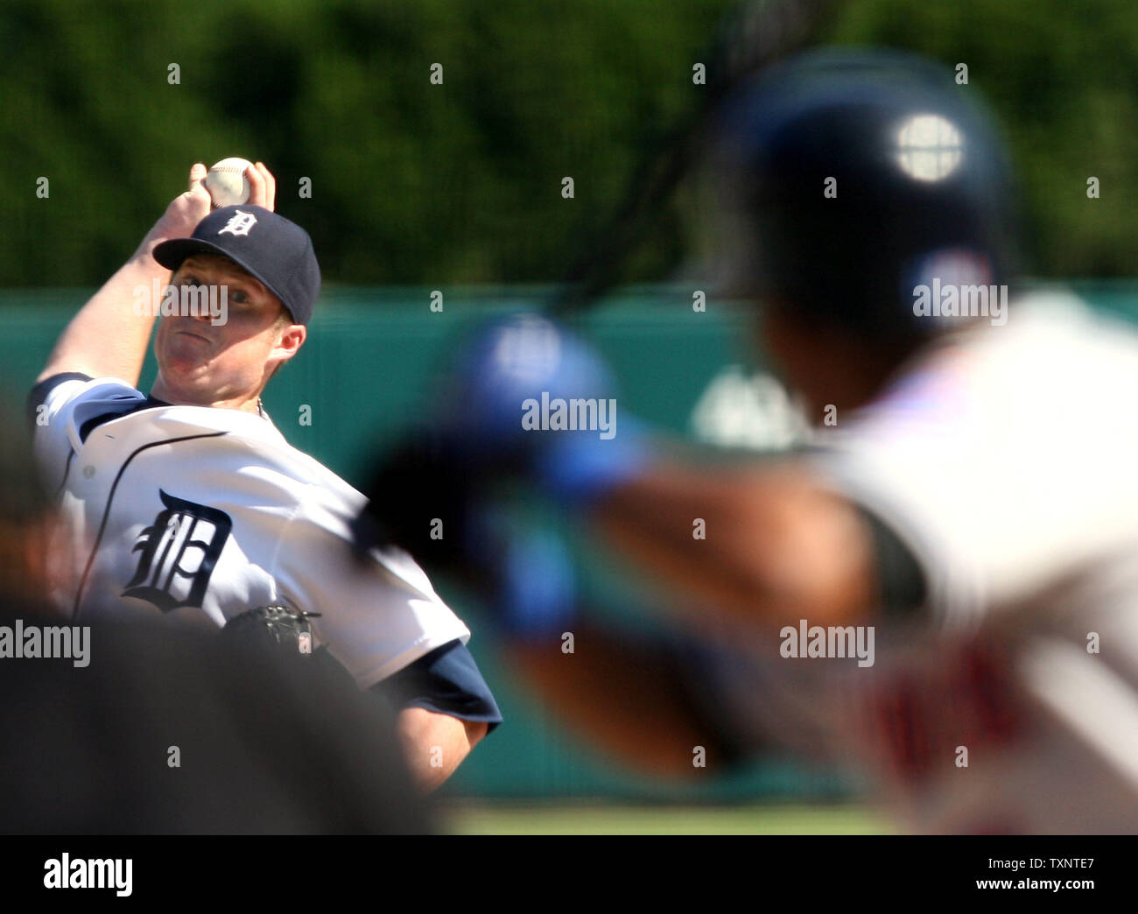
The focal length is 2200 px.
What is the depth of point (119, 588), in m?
3.025
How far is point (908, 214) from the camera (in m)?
2.680
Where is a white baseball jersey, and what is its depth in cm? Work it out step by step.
Location: (220, 527)
Opposite edges: (35, 439), (466, 640)
Span in the image = sqrt((466 - 35)**2 + (640 - 439)**2) = 476 px
Actual span ~ 66.6 cm
Distance = focal length * actual span / span in the image = 2200 * 66.6 / 476 = 307.8 cm
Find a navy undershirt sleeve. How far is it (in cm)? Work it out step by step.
Location: (443, 685)
Opposite edges: (375, 683), (493, 696)
Span in the image = sqrt((493 - 375)**2 + (696 - 683)**2) = 119 px
Actual span ~ 16.8 cm
Distance = focal length * actual span / span in the image = 2200 * 16.8 / 119 = 310.6 cm
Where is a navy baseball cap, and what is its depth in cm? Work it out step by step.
Location: (256, 253)
Opposite edges: (163, 242), (319, 277)
Span in the image = sqrt((319 - 163)**2 + (277 - 242)**2) = 160 px
Actual span ~ 23.3 cm
Distance = focal length * actual span / span in the image = 2200 * 23.3 / 160 = 320.4 cm
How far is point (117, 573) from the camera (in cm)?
303.8
